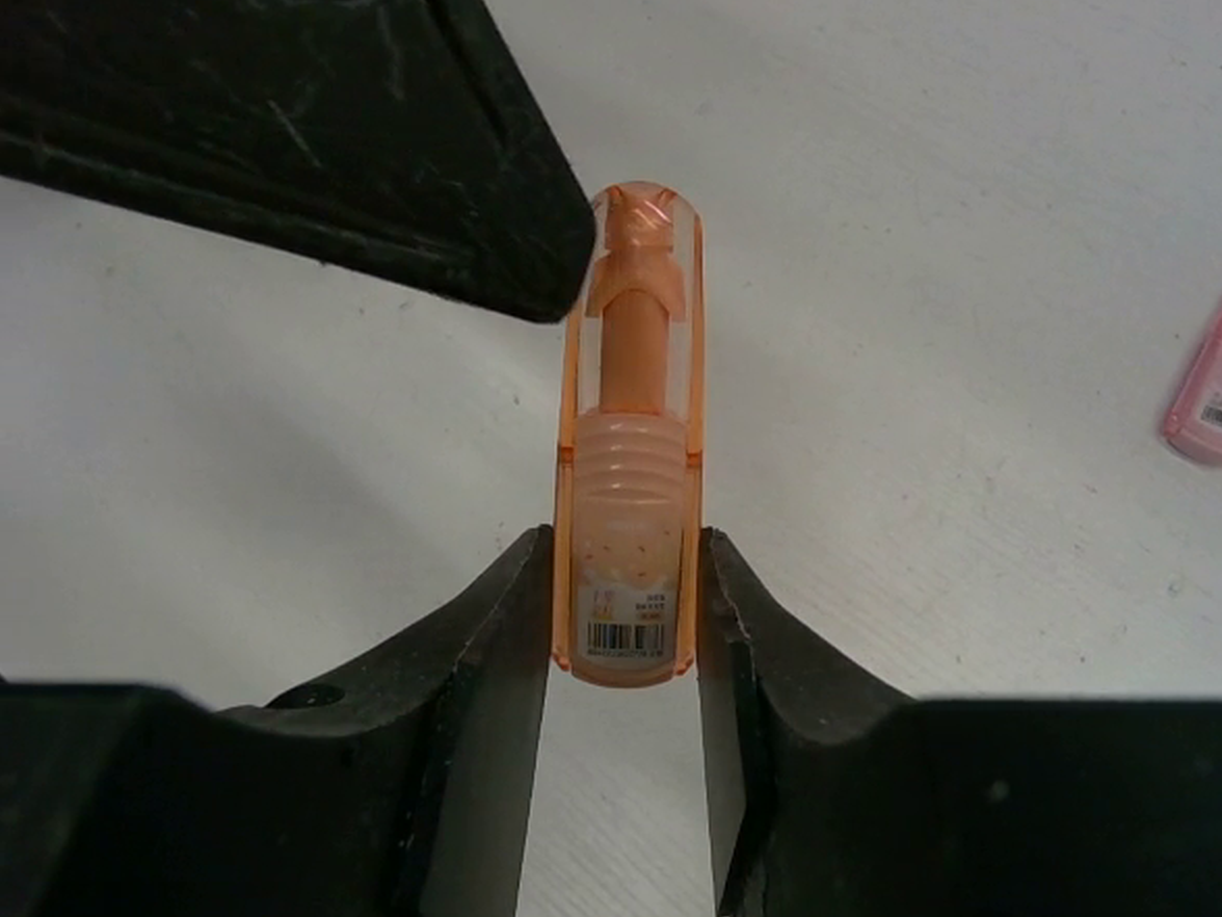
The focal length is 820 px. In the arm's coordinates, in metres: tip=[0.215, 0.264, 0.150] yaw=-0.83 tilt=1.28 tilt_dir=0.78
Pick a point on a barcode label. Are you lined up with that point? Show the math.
Barcode label: pixel (607, 637)
Going straight down, the gripper lands at: (627, 552)
Error right in the picture ≈ -0.001 m
Error up in the picture ≈ -0.017 m
Picture right, in the arm's axes = (cos(yaw), sin(yaw)) = (cos(-0.83), sin(-0.83)) = (0.675, -0.738)
Picture up, in the arm's axes = (-sin(yaw), cos(yaw)) = (0.738, 0.675)
Move = error right × picture right + error up × picture up = -0.001 × (0.675, -0.738) + (-0.017) × (0.738, 0.675) = (-0.013, -0.011) m
Goal = tip + move = (0.215, 0.264) + (-0.013, -0.011) = (0.202, 0.253) m
Length of the move = √((-0.013)² + (-0.011)²) = 0.017 m
Lined up (within 0.02 m)? 0.017 < 0.02, so yes
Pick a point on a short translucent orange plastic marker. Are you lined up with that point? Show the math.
Short translucent orange plastic marker: pixel (630, 408)
Going straight down, the gripper lands at: (627, 552)
Error right in the picture ≈ 0.005 m
Error up in the picture ≈ 0.017 m
Picture right, in the arm's axes = (cos(yaw), sin(yaw)) = (cos(-0.83), sin(-0.83)) = (0.675, -0.738)
Picture up, in the arm's axes = (-sin(yaw), cos(yaw)) = (0.738, 0.675)
Move = error right × picture right + error up × picture up = 0.005 × (0.675, -0.738) + 0.017 × (0.738, 0.675) = (0.016, 0.008) m
Goal = tip + move = (0.215, 0.264) + (0.016, 0.008) = (0.231, 0.272) m
Length of the move = √(0.016² + 0.008²) = 0.018 m
Lined up (within 0.02 m)? 0.018 < 0.02, so yes
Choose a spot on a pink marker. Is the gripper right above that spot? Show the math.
Pink marker: pixel (1216, 416)
Going straight down, the gripper lands at: (627, 552)
Error right in the picture ≈ 0.174 m
Error up in the picture ≈ 0.074 m
Picture right, in the arm's axes = (cos(yaw), sin(yaw)) = (cos(-0.83), sin(-0.83)) = (0.675, -0.738)
Picture up, in the arm's axes = (-sin(yaw), cos(yaw)) = (0.738, 0.675)
Move = error right × picture right + error up × picture up = 0.174 × (0.675, -0.738) + 0.074 × (0.738, 0.675) = (0.172, -0.078) m
Goal = tip + move = (0.215, 0.264) + (0.172, -0.078) = (0.387, 0.186) m
Length of the move = √(0.172² + (-0.078)²) = 0.189 m
Lined up (within 0.02 m)? 0.189 ≥ 0.02, so no
